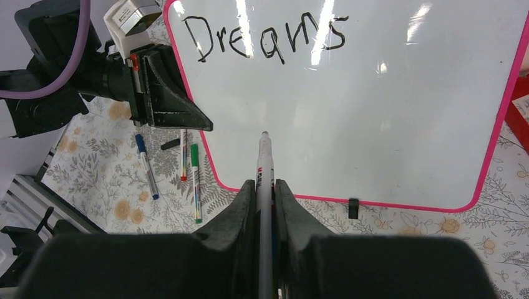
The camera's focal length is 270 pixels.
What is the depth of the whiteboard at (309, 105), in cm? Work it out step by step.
True size ~ 33.6 cm
Opposite edges: (198, 105), (506, 105)
Size in pixels = 506 - 198 = 308 px
Depth = focal length * true size / size in pixels = 270 * 33.6 / 308 = 29.5 cm
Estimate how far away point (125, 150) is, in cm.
55.6
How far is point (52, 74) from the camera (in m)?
0.322
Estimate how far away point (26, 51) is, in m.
0.583
